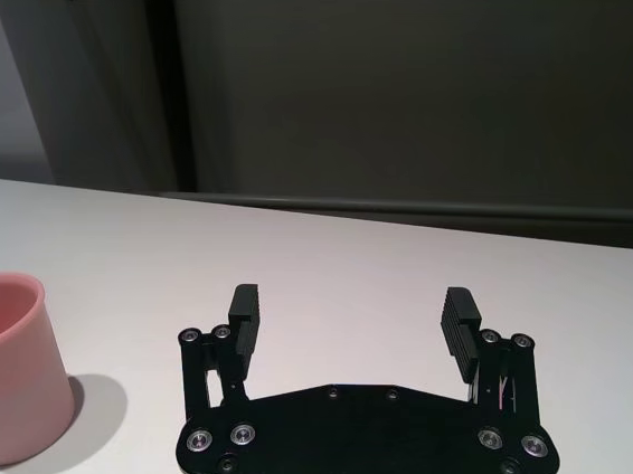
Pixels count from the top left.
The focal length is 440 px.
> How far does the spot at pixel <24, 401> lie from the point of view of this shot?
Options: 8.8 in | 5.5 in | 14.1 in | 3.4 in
8.8 in
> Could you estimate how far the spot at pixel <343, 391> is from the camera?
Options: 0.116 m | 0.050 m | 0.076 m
0.116 m
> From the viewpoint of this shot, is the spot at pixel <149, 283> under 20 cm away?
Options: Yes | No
No
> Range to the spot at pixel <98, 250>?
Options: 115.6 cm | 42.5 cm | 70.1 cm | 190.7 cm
42.5 cm
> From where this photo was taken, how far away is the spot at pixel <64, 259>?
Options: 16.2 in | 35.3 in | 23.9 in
16.2 in
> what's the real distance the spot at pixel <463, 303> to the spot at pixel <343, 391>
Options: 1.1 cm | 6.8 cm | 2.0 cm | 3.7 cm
6.8 cm
